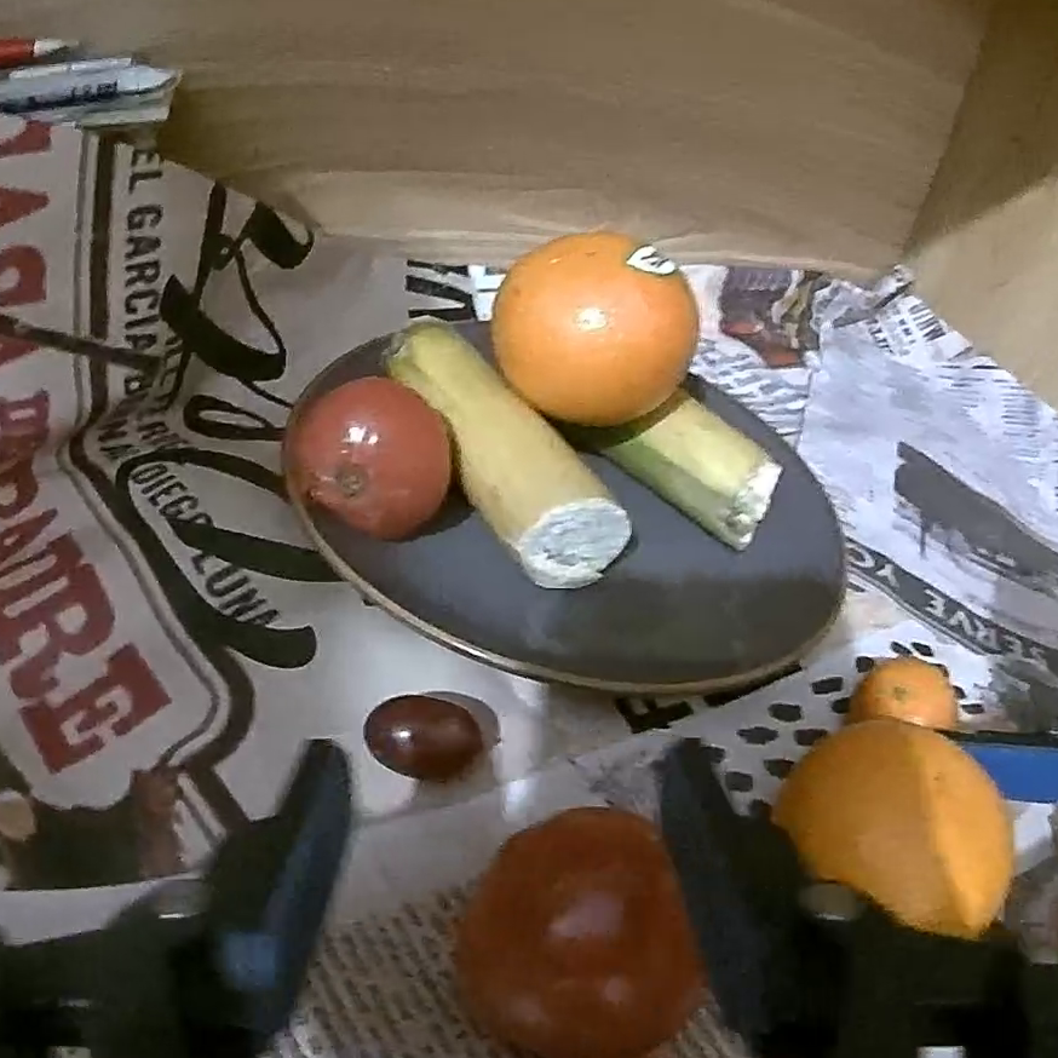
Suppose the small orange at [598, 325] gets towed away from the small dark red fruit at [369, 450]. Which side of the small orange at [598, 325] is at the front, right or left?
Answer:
right
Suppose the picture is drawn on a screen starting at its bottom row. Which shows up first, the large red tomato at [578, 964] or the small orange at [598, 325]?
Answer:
the large red tomato
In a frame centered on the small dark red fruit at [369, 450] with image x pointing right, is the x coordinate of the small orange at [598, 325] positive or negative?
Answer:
positive
